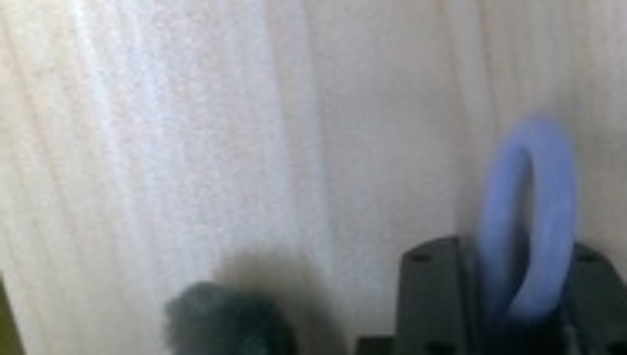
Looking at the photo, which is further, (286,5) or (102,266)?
(102,266)

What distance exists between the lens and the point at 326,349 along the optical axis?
3.84 inches

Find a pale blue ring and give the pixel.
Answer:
(528, 219)

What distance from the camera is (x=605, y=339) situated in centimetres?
6.8

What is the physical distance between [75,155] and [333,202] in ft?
0.14

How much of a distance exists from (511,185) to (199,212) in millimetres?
51

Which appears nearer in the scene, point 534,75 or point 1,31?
point 534,75

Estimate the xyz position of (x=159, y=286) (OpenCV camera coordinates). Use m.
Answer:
(-0.025, 0.018, 0.125)

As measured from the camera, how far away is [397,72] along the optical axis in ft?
0.34

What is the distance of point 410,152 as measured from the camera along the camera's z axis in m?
0.10

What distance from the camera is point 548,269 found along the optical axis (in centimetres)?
7.8

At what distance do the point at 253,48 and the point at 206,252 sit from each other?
3.3cm

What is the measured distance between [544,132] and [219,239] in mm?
54

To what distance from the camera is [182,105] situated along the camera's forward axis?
0.381 feet

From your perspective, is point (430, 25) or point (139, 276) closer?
point (430, 25)

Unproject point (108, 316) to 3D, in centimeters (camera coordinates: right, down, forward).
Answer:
(-3.4, 2.4, 13.0)

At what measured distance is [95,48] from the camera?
0.390 feet

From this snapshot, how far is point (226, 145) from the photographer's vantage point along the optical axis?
0.12 metres
